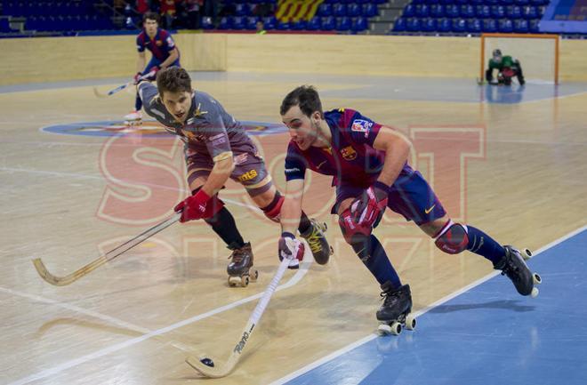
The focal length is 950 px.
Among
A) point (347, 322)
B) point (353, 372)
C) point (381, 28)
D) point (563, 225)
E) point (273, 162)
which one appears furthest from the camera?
point (381, 28)

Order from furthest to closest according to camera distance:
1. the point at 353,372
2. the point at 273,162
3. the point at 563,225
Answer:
the point at 273,162
the point at 563,225
the point at 353,372

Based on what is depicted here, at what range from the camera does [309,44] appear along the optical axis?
26328 millimetres

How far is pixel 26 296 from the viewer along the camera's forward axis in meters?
6.05

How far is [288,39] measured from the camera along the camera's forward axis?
2662cm

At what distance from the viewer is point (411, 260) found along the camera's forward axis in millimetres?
6898

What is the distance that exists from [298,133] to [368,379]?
1.34 m

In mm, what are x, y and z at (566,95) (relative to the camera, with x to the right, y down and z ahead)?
(5511, -1960, 19172)

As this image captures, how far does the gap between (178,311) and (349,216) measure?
4.26 ft

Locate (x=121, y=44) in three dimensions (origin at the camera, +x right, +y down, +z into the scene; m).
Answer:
(-4.70, -4.03, 25.88)

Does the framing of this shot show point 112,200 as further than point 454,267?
Yes

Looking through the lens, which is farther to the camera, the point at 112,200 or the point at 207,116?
the point at 112,200

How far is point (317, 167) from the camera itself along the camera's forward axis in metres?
5.41

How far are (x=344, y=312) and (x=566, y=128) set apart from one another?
9.45 m

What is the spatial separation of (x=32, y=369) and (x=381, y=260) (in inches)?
77.4

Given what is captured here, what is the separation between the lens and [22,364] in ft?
15.8

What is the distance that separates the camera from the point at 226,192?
31.9 feet

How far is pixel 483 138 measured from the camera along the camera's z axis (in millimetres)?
13344

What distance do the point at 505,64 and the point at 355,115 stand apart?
56.6ft

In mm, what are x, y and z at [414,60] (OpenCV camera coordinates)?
(3192, -3485, 24938)

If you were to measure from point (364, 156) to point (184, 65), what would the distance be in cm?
2267

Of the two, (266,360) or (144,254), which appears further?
(144,254)

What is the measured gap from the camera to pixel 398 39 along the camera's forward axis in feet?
82.4
